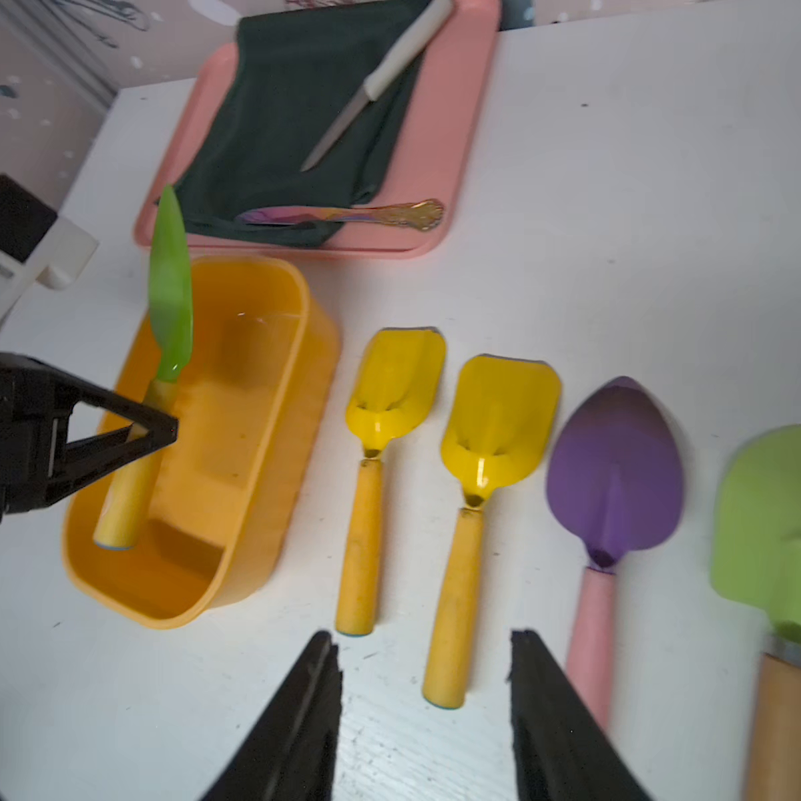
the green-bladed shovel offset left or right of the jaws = Left by 16 centimeters
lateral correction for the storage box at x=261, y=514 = Left
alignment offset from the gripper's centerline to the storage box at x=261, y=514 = Left by 10 centimeters, then down by 11 centimeters
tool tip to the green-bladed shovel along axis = 21 centimeters
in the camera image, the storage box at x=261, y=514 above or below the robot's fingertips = Above
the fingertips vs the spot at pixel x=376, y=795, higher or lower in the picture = Higher
